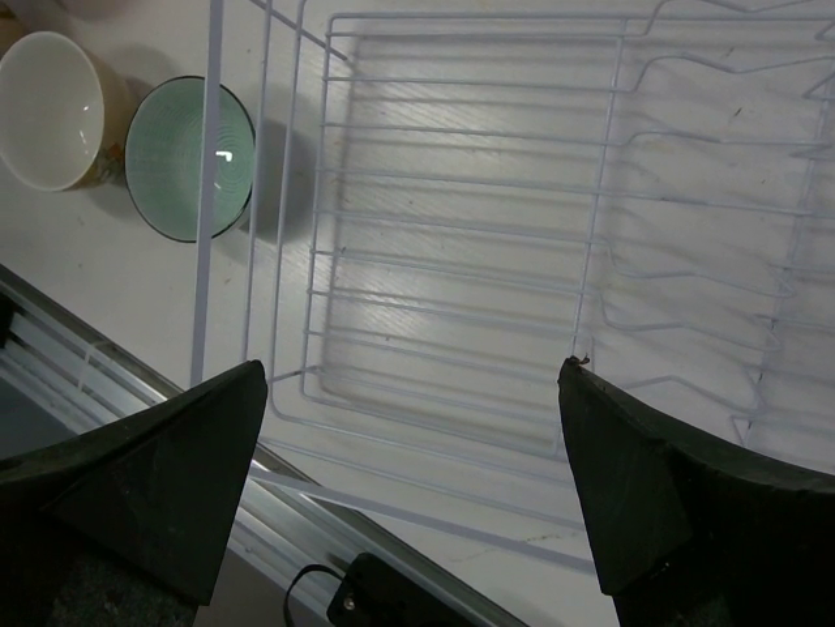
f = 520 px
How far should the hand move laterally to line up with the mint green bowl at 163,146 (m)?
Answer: For the mint green bowl at 163,146: 0.195 m left.
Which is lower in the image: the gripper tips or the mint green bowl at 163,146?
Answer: In the image, the gripper tips appear lower than the mint green bowl at 163,146.
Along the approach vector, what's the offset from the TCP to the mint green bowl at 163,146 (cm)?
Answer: 25.6 cm ahead.
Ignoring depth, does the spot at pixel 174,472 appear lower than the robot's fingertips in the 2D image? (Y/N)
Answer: Y.
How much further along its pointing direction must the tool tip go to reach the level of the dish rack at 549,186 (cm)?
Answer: About 19.4 cm, forward only.
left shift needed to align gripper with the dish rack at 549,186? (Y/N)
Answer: N
